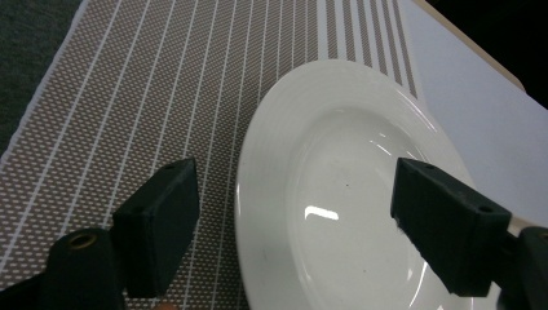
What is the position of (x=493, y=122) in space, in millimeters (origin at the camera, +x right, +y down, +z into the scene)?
(319, -48, 404)

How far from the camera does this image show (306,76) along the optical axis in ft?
0.526

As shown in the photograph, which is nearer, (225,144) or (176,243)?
(176,243)

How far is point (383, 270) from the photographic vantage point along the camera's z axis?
0.591ft

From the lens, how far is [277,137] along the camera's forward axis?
0.137 metres

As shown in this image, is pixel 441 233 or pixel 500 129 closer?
pixel 441 233

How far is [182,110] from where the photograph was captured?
149 mm

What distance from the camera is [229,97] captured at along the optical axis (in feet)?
0.553

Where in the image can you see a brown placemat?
[129,102]

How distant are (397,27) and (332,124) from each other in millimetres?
236

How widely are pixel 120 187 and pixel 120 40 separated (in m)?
0.078

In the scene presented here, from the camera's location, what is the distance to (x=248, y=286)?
0.100 meters

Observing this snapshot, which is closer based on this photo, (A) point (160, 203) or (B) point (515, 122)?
(A) point (160, 203)

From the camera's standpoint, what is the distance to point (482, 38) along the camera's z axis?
125.0 cm

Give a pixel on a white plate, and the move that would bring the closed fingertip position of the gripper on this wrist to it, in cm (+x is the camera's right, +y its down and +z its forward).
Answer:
[343, 194], offset (3.5, 1.8, 6.9)

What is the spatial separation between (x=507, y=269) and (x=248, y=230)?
7.7cm

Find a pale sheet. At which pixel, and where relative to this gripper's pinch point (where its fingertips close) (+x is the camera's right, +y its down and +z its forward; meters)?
(465, 97), offset (0.252, -0.086, 0.266)

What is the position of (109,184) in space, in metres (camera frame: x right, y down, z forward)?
(-0.070, 0.012, 0.119)

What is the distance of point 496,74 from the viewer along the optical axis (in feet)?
1.642

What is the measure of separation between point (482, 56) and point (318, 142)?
0.581m
